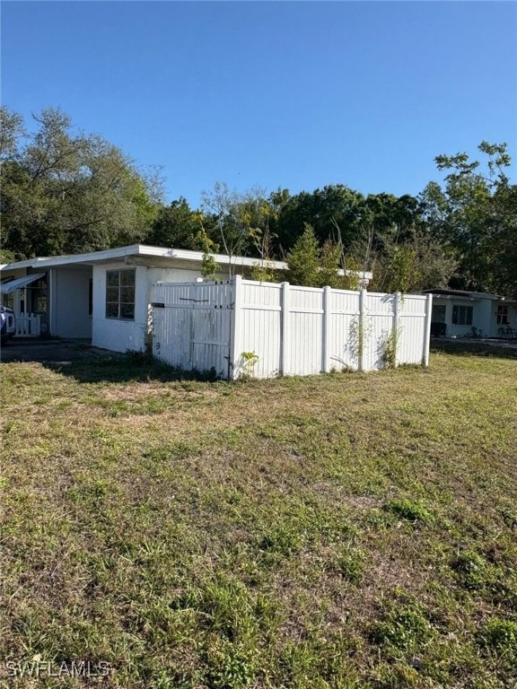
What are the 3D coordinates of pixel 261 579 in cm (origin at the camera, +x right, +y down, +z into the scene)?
(2, 131, 271)

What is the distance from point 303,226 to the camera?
34.8 m

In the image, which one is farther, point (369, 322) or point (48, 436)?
point (369, 322)

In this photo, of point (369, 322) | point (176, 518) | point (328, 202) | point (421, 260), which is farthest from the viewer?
point (328, 202)

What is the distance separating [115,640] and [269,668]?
702 millimetres

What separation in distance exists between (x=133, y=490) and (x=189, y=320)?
228 inches

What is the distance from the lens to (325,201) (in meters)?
35.6

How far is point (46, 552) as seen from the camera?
276 cm

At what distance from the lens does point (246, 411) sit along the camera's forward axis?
6180 millimetres

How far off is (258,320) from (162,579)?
242 inches

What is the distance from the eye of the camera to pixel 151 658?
2109 mm

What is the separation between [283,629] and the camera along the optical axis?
92.4 inches

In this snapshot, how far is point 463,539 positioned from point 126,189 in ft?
90.2

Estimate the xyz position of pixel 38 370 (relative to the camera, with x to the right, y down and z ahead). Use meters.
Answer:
(-4.05, 0.47, 8.90)

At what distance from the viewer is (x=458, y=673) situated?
2166 millimetres

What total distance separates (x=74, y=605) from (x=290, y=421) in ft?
11.8

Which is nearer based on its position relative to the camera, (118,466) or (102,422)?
(118,466)

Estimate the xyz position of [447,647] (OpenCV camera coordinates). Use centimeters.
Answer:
(90, 144, 231)

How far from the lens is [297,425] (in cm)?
557

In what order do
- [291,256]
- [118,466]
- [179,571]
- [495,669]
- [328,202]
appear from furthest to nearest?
[328,202] → [291,256] → [118,466] → [179,571] → [495,669]

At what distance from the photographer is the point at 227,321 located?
8.28m

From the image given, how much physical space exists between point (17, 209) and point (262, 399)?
2157cm
